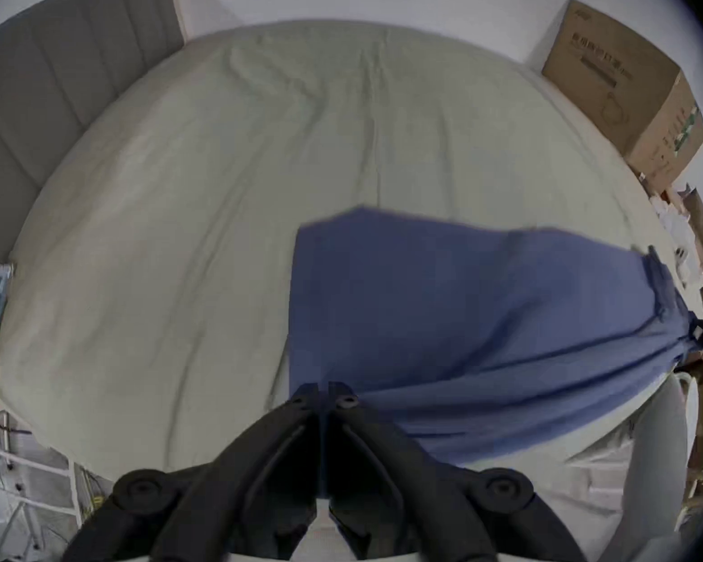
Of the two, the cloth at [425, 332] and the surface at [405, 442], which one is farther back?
The cloth at [425, 332].
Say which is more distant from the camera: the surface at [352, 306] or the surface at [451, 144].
The surface at [451, 144].
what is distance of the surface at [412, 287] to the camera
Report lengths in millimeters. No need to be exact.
175 mm.
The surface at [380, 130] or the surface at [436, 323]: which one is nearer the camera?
The surface at [436, 323].
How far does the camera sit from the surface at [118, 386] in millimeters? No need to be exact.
119 mm.
